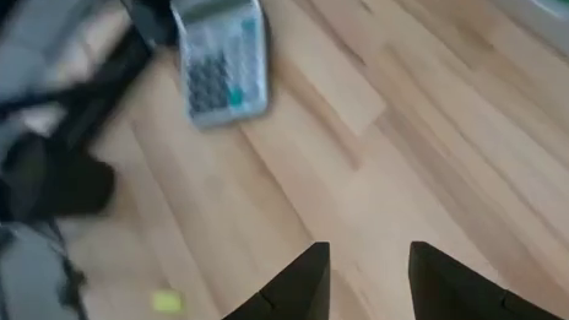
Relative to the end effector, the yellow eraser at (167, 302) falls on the left.
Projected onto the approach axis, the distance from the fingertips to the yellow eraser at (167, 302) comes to 28.4 centimetres.
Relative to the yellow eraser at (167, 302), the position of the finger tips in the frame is higher.
